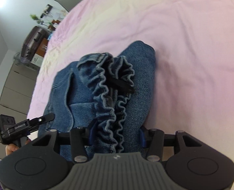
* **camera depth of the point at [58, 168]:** 4.7 centimetres
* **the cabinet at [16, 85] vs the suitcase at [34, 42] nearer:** the suitcase
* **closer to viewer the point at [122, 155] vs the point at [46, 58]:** the point at [122, 155]
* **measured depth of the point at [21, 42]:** 183.3 centimetres
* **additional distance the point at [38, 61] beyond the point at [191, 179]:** 163.1 centimetres
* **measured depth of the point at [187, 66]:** 11.4 centimetres
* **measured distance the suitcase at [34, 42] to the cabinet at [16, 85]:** 164.2 centimetres
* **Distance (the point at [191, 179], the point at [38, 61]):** 218.4 centimetres
